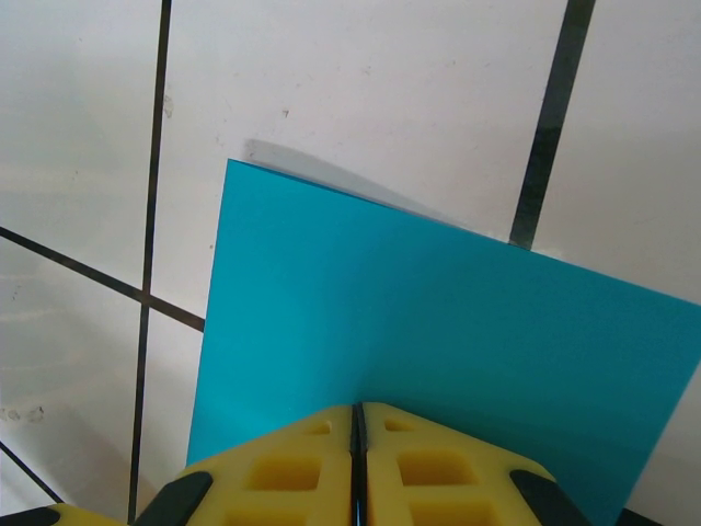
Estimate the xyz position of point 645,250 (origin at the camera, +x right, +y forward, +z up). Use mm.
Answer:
(45, 65, 3)

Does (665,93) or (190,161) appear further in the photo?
(190,161)

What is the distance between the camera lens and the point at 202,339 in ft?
0.391

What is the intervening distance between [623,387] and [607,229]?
0.025m

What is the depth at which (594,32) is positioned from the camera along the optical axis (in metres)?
0.066

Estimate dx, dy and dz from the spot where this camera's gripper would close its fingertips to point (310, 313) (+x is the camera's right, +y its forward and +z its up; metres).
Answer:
(-0.011, 0.001, 0.024)

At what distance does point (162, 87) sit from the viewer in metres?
0.116

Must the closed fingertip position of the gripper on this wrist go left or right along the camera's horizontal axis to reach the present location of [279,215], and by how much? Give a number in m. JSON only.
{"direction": "left", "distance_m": 0.018}

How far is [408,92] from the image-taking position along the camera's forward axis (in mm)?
82

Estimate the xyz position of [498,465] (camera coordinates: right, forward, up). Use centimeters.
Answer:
(2.2, 6.4, -2.9)

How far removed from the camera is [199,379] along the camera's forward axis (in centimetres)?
11.9

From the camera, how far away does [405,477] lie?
0.232ft

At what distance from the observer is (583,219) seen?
6.9 cm

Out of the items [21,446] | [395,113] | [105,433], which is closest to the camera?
[395,113]

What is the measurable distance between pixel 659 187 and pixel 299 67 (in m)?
0.072

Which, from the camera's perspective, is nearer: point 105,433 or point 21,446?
point 105,433

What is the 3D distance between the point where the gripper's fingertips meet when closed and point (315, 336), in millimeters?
22

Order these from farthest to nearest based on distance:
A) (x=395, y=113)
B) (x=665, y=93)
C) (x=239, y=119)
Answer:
(x=239, y=119), (x=395, y=113), (x=665, y=93)

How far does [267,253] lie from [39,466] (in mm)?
162

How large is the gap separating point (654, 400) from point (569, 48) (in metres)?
0.057

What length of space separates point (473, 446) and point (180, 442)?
0.314ft

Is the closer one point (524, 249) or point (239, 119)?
point (524, 249)

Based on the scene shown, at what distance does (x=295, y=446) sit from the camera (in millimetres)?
71

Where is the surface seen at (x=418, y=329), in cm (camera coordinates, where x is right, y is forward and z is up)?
(1.3, 8.2, -1.2)

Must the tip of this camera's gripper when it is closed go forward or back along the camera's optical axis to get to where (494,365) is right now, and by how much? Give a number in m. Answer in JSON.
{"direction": "back", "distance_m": 0.017}

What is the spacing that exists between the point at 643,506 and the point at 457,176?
63 millimetres

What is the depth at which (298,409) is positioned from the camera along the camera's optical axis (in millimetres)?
100
